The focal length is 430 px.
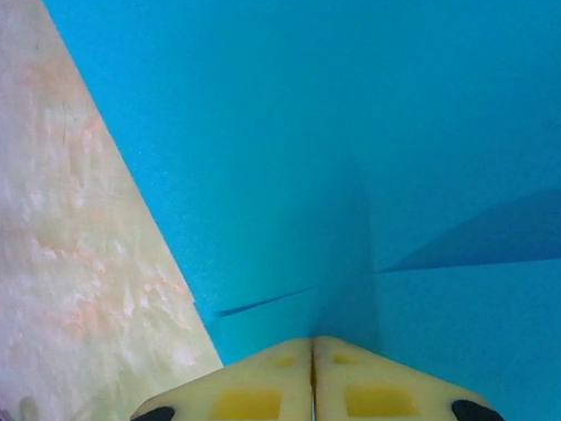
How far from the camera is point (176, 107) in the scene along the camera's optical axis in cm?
10.4

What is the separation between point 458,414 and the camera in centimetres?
6.1

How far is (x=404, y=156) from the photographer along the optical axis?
0.080 meters

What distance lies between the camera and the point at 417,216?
0.082 meters

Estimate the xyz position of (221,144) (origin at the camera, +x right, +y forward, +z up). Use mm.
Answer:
(-14, 100, 15)

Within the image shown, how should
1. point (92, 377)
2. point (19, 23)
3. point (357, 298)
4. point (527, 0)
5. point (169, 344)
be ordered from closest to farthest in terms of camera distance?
1. point (527, 0)
2. point (357, 298)
3. point (169, 344)
4. point (19, 23)
5. point (92, 377)

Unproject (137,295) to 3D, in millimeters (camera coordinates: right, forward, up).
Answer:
(-58, 179, -34)

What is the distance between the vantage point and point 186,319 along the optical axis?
15.6cm

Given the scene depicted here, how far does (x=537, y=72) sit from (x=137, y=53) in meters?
0.087

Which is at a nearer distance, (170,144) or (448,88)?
(448,88)

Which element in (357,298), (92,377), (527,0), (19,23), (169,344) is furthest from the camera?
(92,377)

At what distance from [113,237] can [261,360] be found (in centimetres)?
12.2

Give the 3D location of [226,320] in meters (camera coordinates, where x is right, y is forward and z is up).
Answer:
(-0.014, 0.117, -0.029)

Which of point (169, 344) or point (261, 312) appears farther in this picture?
point (169, 344)

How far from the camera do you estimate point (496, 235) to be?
0.075 meters

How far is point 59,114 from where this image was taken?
194 millimetres

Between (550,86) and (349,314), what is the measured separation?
0.059 m

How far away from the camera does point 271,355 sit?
0.274 feet

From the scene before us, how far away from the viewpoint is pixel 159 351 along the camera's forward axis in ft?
0.578

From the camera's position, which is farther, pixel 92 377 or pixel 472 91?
pixel 92 377

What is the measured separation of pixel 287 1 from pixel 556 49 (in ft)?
0.159

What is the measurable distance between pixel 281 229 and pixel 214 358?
0.071 metres

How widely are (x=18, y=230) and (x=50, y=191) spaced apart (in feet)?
0.236
